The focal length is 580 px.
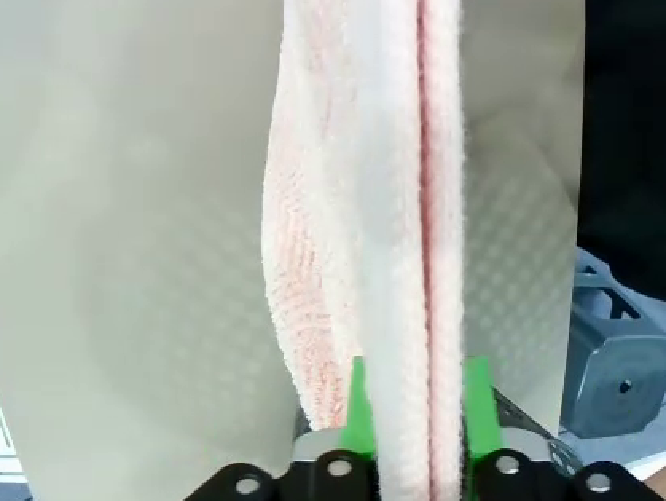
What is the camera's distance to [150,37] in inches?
17.45

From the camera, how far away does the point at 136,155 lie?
46.8 cm

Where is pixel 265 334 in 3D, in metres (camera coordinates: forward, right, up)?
(0.525, -0.063, -0.076)

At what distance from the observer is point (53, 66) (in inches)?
17.23

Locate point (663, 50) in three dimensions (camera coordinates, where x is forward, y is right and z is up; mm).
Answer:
(411, 276, 172)

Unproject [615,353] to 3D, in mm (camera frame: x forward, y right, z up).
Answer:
(1157, 622, -231)

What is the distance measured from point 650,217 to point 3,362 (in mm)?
630

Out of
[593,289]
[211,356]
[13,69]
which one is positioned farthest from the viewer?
[593,289]

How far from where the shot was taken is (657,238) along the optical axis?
0.46 m

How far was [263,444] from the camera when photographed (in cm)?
55.6

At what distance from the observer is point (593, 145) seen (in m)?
0.53

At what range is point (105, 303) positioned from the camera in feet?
1.63

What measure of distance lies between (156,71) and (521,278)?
389mm

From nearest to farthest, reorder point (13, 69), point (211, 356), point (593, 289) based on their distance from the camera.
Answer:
point (13, 69)
point (211, 356)
point (593, 289)

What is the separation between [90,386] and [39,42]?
0.32 metres

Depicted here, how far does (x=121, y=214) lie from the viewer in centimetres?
47.9

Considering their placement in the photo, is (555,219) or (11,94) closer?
(11,94)

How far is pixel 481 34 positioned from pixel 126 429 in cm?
50.4

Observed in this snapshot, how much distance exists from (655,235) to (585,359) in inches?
31.12

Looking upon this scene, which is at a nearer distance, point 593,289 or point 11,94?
point 11,94

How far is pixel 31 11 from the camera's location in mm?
422

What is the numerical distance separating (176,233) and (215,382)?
0.15m

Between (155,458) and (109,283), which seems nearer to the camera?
(109,283)
